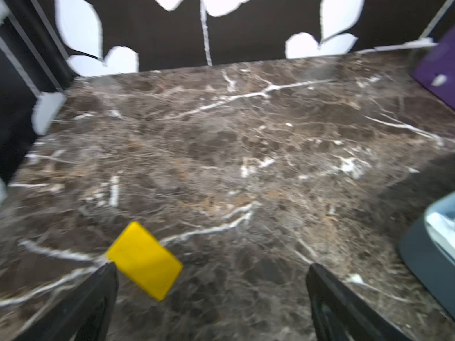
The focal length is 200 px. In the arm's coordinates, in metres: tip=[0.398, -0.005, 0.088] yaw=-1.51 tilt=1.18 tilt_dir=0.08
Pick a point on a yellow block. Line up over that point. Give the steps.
Yellow block: pixel (144, 263)
Spot straight below the gripper: (213, 298)
Error right in the image ≈ -0.052 m
Error up in the image ≈ 0.019 m
Image right, in the arm's axes = (cos(yaw), sin(yaw)) = (cos(-1.51), sin(-1.51)) = (0.061, -0.998)
Image up, in the arm's axes = (-sin(yaw), cos(yaw)) = (0.998, 0.061)
Move = error right * image right + error up * image up = -0.052 * (0.061, -0.998) + 0.019 * (0.998, 0.061) = (0.016, 0.053) m
New position = tip + move = (0.398, -0.005) + (0.016, 0.053) = (0.414, 0.048) m
Distance to move = sqrt(0.016^2 + 0.053^2) = 0.055 m
Already lined up (within 0.02 m)? 0.055 >= 0.02, so no
